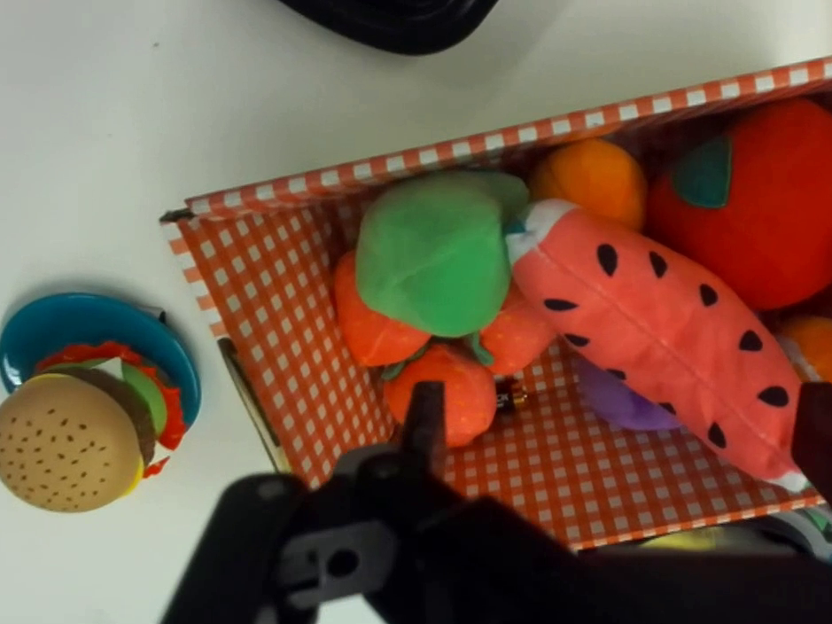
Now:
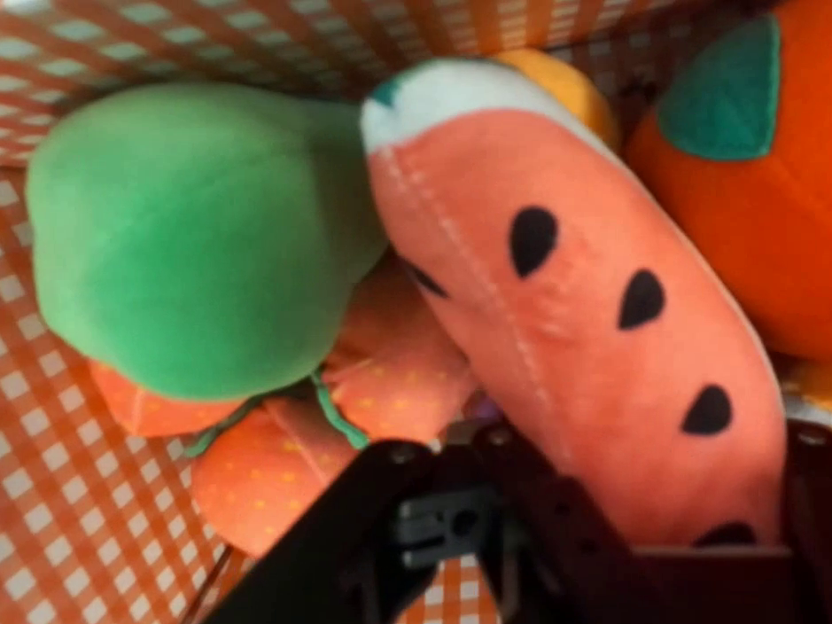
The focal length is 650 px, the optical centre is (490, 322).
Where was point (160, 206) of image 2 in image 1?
[450, 235]
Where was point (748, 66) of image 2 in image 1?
[717, 162]
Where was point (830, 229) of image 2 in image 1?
[755, 241]
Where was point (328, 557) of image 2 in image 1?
on the gripper
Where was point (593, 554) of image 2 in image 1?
on the gripper
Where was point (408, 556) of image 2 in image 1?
on the gripper
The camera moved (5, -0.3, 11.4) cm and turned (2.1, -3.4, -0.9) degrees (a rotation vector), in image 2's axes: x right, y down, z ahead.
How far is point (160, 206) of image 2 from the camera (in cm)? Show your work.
Match in image 1: (450, 235)
Lens distortion: small
With the camera's turn undone = (450, 235) rotated by (-2.1, 3.4, 0.9) degrees = (490, 259)
Shift in x = 490 - 160 = 330 px
Pixels from centre = 490 - 490 = 0 px
Depth = (focal length * move right - pixels from centre * move ahead) / shift = (650 * 5 - 0 * 11.4) / 330 = (3250 - 0) / 330 = 3250 / 330 = 9.8 cm
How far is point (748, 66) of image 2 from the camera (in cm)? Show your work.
Match in image 1: (717, 162)
Lens distortion: small
With the camera's turn undone = (717, 162) rotated by (-2.1, 3.4, 0.9) degrees = (762, 188)
Shift in y = 188 - 66 = 122 px
Pixels from centre = 188 - 322 = -134 px
Depth = (focal length * move down - pixels from centre * move ahead) / shift = (650 * (-0.3) - (-134) * 11.4) / 122 = (-195 - (-1527.6)) / 122 = 1332.6 / 122 = 10.9 cm
